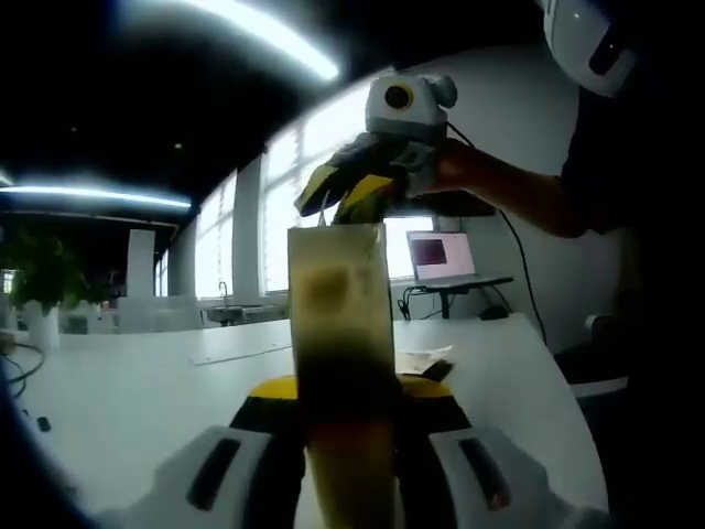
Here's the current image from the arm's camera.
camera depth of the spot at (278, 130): 7.7 ft
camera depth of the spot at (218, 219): 10.7 ft
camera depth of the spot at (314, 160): 6.5 ft
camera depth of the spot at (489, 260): 3.7 ft
